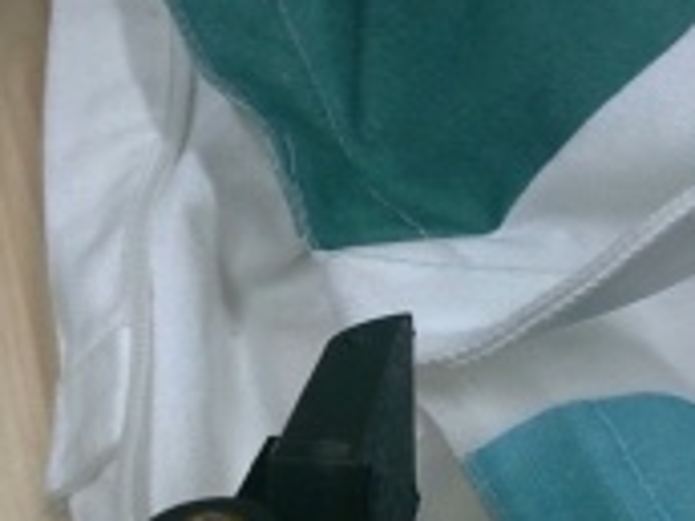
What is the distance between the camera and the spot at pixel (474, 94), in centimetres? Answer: 17.3 centimetres
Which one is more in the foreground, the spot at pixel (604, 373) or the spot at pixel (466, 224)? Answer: the spot at pixel (604, 373)
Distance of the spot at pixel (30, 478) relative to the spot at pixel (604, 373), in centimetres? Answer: 12.5 centimetres
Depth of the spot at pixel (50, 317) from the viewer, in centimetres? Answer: 21.7 centimetres
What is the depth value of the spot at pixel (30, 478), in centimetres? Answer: 19.4 centimetres
